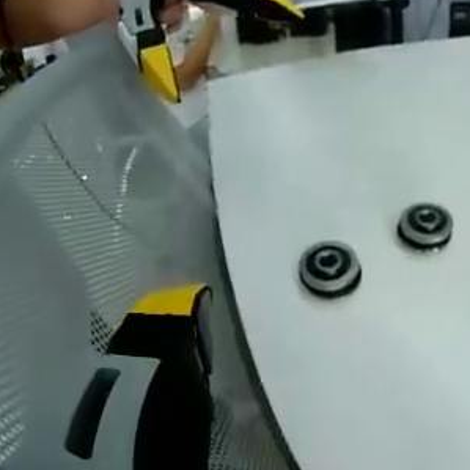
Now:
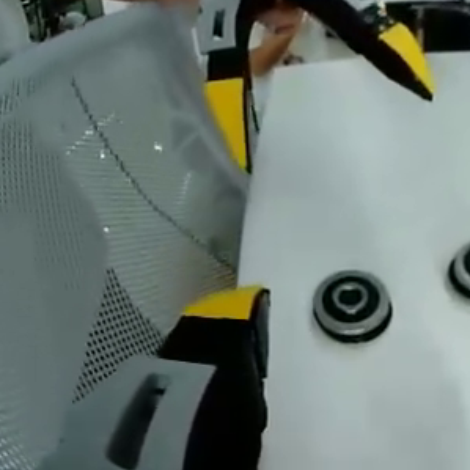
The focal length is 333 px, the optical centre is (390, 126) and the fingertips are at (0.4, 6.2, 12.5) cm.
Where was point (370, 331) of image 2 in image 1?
[348, 286]
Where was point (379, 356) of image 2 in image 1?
[357, 307]
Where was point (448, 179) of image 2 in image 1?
[382, 158]
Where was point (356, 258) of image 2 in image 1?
[322, 229]
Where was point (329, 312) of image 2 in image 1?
[313, 274]
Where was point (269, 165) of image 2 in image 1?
[226, 166]
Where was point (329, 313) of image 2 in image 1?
[313, 275]
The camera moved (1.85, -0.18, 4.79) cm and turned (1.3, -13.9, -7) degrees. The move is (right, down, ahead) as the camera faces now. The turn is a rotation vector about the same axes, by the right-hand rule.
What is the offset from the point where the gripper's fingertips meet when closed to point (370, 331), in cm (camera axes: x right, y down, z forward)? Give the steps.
Same point in image 1: (348, 286)
Lens distortion: too large to triangulate
Estimated depth ≈ 15.2 cm
Right of the camera ≈ -1.1 cm
Down from the camera ≈ 10.8 cm
From the fingertips = (right, down, depth) − fingertips = (-1.1, 10.8, 15.2) − (0.4, 6.2, 12.5) = (-1.5, 4.6, 2.7) cm
Would closing now pinch that exact spot? no
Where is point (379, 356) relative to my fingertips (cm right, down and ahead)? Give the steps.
Same point in image 1: (357, 307)
Lens distortion: too large to triangulate
Estimated depth ≈ 14.8 cm
Right of the camera ≈ -0.6 cm
Down from the camera ≈ 12.3 cm
From the fingertips = (right, down, depth) − fingertips = (-0.6, 12.3, 14.8) − (0.4, 6.2, 12.5) = (-1.0, 6.1, 2.3) cm
Would closing now pinch that exact spot? no
